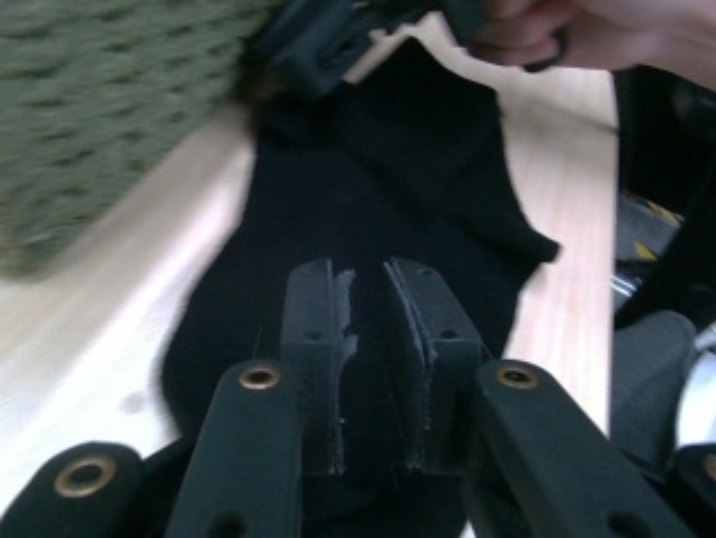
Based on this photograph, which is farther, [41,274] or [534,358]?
[534,358]

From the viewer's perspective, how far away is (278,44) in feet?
0.666

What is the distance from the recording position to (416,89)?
271 millimetres

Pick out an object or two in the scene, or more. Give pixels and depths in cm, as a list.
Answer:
- sock (378,168): 22.5 cm

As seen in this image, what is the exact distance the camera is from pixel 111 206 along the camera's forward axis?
6.70 inches

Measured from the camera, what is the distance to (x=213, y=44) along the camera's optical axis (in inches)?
7.38

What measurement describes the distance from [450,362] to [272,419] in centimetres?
3.0

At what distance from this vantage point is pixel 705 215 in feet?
1.221

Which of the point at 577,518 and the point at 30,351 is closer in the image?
the point at 577,518

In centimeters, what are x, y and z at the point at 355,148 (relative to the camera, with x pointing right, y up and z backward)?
(-0.2, 5.6, -22.9)

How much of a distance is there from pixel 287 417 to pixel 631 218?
1.727 meters

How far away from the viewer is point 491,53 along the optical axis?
24.5cm

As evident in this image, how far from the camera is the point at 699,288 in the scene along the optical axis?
15.63 inches

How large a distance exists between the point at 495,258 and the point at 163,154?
0.144m

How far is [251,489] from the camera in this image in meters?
0.051

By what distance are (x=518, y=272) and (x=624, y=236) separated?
146.8 cm

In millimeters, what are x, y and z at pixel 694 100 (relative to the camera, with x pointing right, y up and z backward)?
(206, 104, -320)

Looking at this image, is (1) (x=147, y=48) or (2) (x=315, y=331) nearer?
(2) (x=315, y=331)
